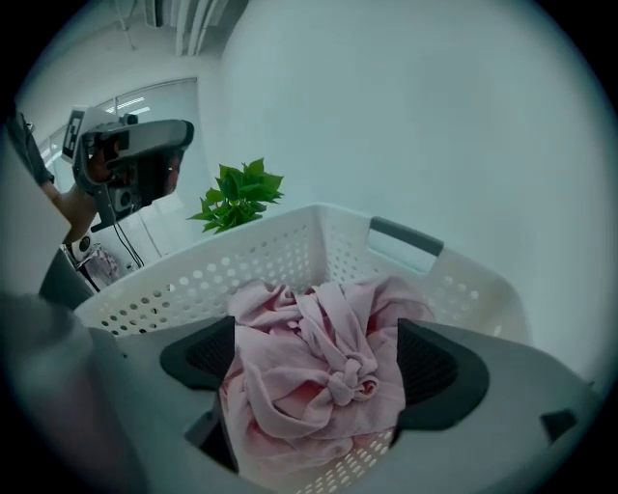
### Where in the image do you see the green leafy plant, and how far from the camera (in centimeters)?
(239, 192), 36.8 cm

